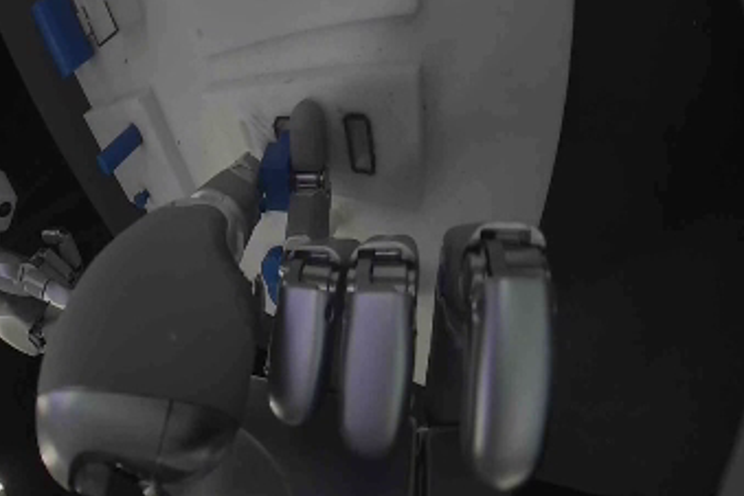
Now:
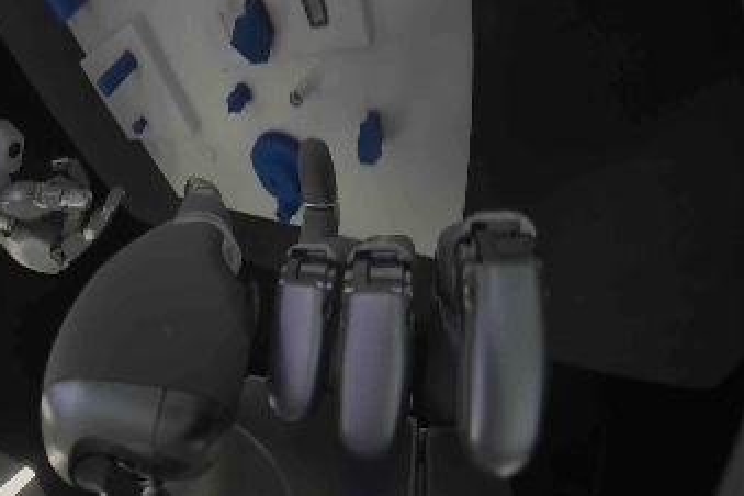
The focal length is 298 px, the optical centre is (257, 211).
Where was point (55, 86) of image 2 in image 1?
[60, 124]
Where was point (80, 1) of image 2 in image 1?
[87, 54]
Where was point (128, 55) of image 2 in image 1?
[134, 129]
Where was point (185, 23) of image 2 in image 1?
[200, 115]
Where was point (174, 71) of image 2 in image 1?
[184, 158]
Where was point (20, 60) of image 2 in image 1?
[28, 86]
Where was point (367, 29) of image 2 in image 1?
[420, 191]
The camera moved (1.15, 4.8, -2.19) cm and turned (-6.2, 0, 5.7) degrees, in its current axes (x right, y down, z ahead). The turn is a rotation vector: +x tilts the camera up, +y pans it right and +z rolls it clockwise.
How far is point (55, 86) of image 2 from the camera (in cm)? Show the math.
Match in image 1: (60, 124)
Lens distortion: too large to triangulate
Depth ≈ 46.0 cm
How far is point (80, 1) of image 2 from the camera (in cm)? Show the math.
Match in image 1: (87, 54)
Lens distortion: too large to triangulate
Depth ≈ 23.3 cm
